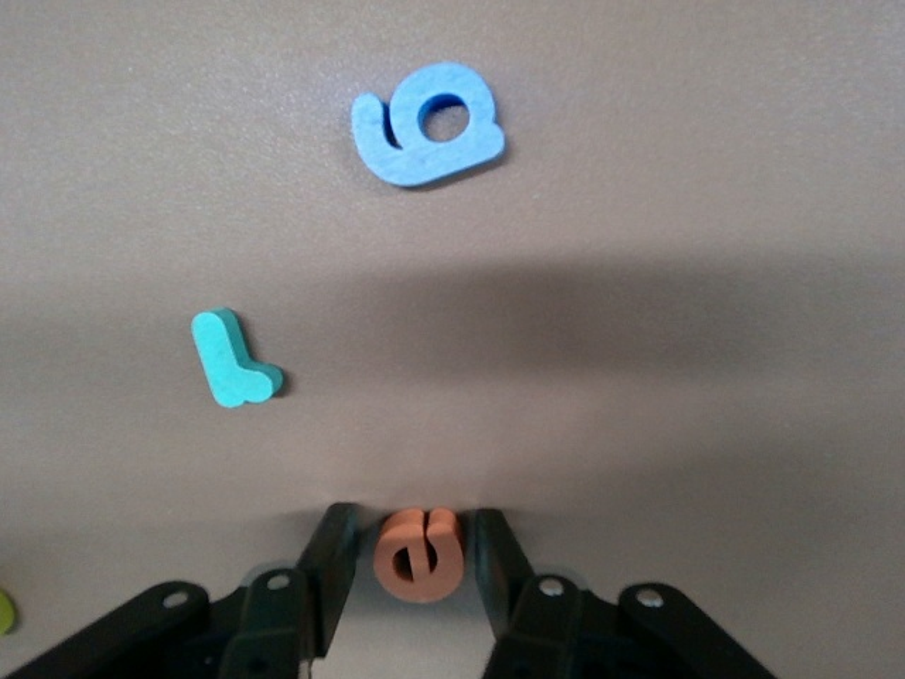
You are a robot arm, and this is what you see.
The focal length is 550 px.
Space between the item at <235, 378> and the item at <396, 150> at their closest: 2.0 inches
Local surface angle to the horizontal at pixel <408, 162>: 3 degrees
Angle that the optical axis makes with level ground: 77 degrees
